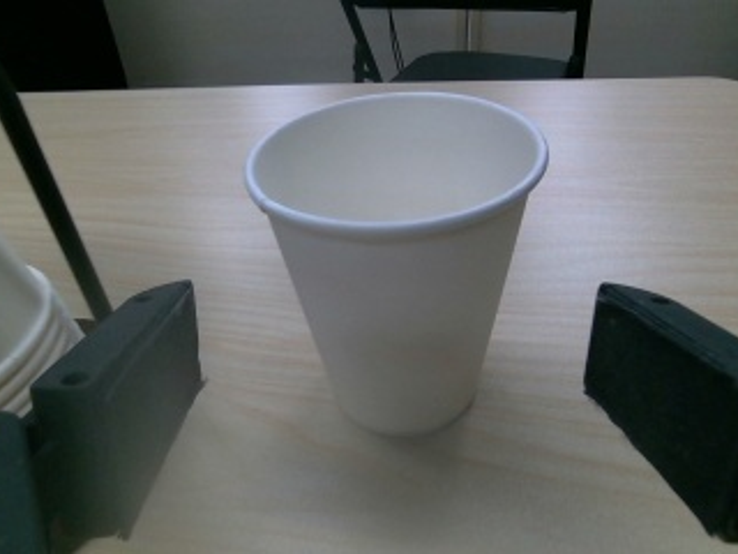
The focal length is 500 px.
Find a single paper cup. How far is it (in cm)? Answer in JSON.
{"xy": [397, 252], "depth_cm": 10.6}
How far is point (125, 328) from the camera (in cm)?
7.7
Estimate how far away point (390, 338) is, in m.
0.13
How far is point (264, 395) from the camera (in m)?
0.18
